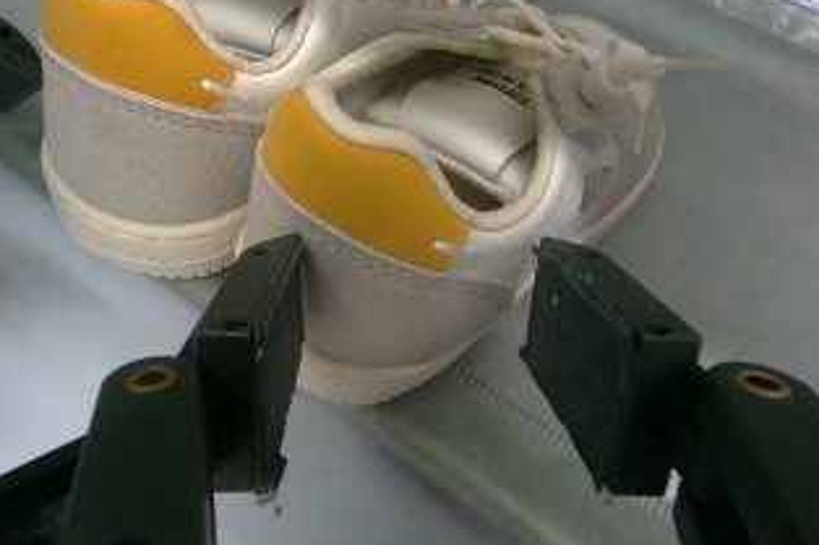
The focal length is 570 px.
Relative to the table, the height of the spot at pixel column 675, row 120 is 0.0 centimeters.
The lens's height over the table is 14.4 centimeters.
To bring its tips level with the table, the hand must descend 4.7 centimeters.
